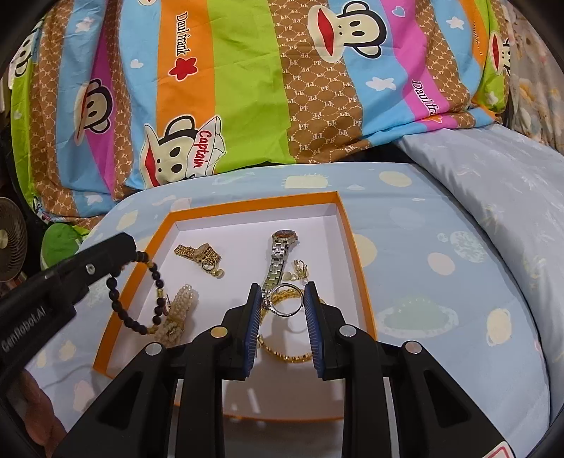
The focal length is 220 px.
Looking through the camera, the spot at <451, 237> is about 7 inches away.
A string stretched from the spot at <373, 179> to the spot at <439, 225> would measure 5 inches.
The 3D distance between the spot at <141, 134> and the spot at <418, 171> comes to 23 inches.
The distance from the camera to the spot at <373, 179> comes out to 12 inches.
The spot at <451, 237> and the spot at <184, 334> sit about 11 inches from each other.
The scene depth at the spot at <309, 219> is 10 inches.
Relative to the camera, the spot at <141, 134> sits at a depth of 15 inches.
